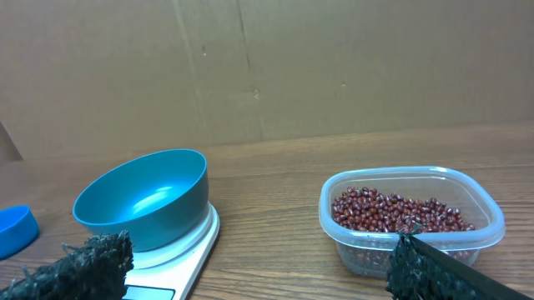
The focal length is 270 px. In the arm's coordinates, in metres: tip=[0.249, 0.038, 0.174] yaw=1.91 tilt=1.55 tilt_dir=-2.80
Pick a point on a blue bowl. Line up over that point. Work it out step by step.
Blue bowl: pixel (145, 199)
Going straight down, the gripper lands: below the picture
Offset right in the picture ≈ -0.212 m
Offset up in the picture ≈ 0.266 m
Picture right, in the arm's axes = (cos(yaw), sin(yaw)) = (cos(1.91), sin(1.91)) = (-0.333, 0.943)
Picture up, in the arm's axes = (-sin(yaw), cos(yaw)) = (-0.943, -0.333)
Move = offset right × picture right + offset up × picture up = -0.212 × (-0.333, 0.943) + 0.266 × (-0.943, -0.333) = (-0.180, -0.288) m
Goal = tip + move = (0.249, 0.038) + (-0.180, -0.288) = (0.069, -0.250) m
Length of the move = √((-0.180)² + (-0.288)²) = 0.340 m
Lined up before the move (within 0.02 m)? 0.340 ≥ 0.02, so no
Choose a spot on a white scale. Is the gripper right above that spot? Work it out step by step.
White scale: pixel (163, 274)
Going straight down, the gripper lands: below the picture
Offset right in the picture ≈ -0.146 m
Offset up in the picture ≈ 0.142 m
Picture right, in the arm's axes = (cos(yaw), sin(yaw)) = (cos(1.91), sin(1.91)) = (-0.333, 0.943)
Picture up, in the arm's axes = (-sin(yaw), cos(yaw)) = (-0.943, -0.333)
Move = offset right × picture right + offset up × picture up = -0.146 × (-0.333, 0.943) + 0.142 × (-0.943, -0.333) = (-0.085, -0.185) m
Goal = tip + move = (0.249, 0.038) + (-0.085, -0.185) = (0.164, -0.147) m
Length of the move = √((-0.085)² + (-0.185)²) = 0.204 m
Lined up (within 0.02 m)? 0.204 ≥ 0.02, so no
